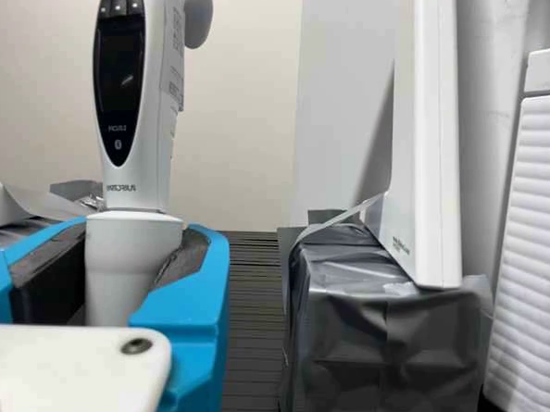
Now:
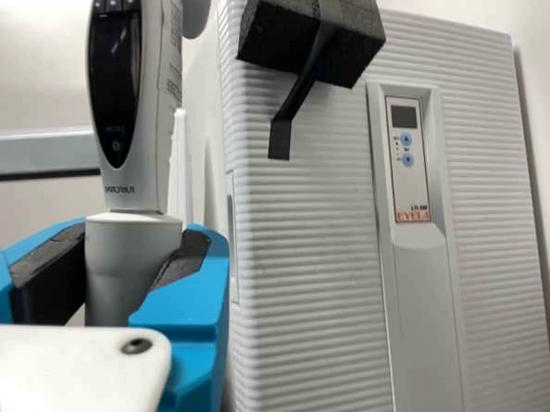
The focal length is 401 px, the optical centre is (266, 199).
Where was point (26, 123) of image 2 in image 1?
out of view
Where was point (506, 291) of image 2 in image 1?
out of view
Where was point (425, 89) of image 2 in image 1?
out of view
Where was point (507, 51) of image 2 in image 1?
out of view
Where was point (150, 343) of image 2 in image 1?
on the gripper
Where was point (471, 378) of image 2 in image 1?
out of view
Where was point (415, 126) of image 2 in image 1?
out of view
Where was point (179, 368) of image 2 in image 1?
on the gripper
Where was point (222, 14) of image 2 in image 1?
out of view
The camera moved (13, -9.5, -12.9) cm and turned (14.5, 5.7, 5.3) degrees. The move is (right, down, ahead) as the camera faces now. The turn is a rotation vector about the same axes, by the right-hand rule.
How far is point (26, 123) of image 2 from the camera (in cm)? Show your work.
Match in image 1: out of view, so can't triangulate
Estimated depth ≈ 98.8 cm
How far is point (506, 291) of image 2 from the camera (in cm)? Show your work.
Match in image 1: out of view, so can't triangulate
Estimated depth ≈ 39.4 cm
